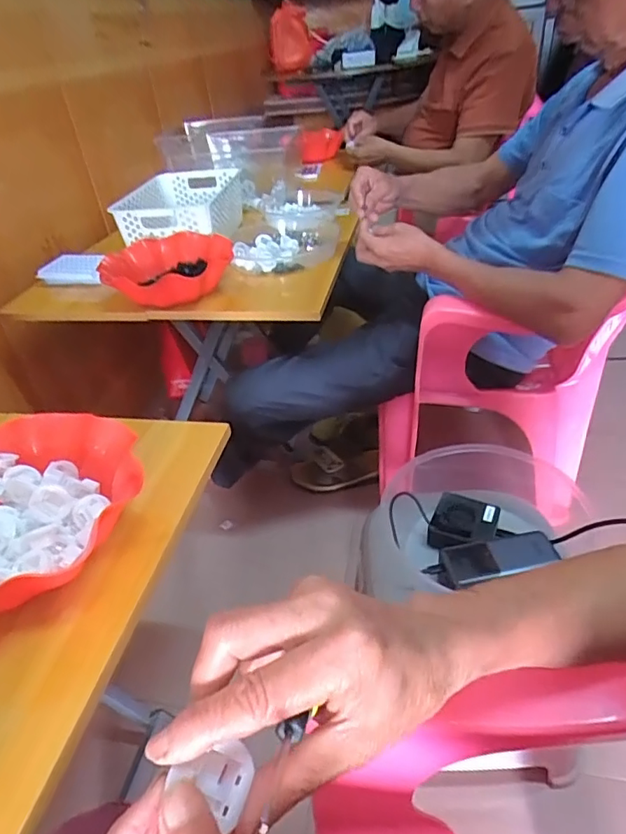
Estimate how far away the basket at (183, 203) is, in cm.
109.9
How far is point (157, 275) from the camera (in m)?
0.872
